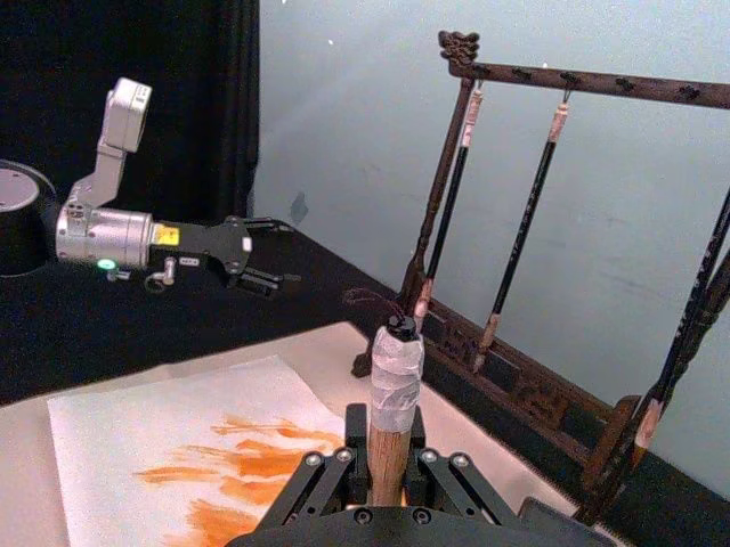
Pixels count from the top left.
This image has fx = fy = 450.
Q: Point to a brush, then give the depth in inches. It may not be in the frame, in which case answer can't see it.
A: [391, 417], 5 in
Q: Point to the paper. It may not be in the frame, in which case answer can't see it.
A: [147, 433]
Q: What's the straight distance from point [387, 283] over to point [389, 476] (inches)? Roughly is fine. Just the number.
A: 25
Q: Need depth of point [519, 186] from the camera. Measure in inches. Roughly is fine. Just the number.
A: 22
